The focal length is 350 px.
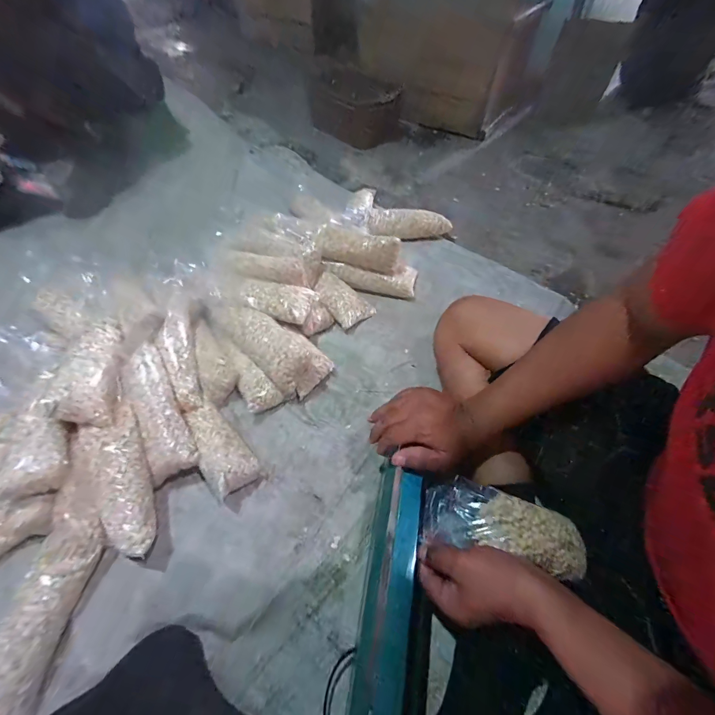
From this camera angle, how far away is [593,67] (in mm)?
1234

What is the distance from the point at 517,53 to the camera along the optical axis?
1.182 metres

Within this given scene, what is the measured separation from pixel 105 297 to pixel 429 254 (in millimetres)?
677

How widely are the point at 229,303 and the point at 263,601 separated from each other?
1.652ft

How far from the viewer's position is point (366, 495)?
55.5 centimetres

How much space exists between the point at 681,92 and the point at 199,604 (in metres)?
2.234

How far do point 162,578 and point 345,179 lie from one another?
108.4 centimetres

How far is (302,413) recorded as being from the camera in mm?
634

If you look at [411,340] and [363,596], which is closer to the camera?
[363,596]

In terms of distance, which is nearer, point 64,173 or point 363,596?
point 363,596

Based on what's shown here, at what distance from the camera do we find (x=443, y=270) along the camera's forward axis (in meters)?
0.822

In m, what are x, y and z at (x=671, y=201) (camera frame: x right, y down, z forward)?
(0.886, -0.442, 0.974)

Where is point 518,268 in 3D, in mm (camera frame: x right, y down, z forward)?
(404, -224, 867)

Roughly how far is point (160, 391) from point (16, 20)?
3.784 ft

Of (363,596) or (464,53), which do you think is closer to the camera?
(363,596)

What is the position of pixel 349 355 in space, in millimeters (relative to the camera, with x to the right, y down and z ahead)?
(-16, -5, 696)

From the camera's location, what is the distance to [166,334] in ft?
2.024

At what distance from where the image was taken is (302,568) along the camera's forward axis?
0.496m

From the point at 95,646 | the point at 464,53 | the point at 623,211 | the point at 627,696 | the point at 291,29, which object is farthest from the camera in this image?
the point at 291,29

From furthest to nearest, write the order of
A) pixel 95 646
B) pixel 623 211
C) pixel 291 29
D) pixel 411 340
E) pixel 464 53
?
1. pixel 291 29
2. pixel 464 53
3. pixel 623 211
4. pixel 411 340
5. pixel 95 646

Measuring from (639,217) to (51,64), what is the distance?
176.2 cm

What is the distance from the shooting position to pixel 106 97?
1077 mm

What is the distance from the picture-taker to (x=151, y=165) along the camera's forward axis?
1.225 meters
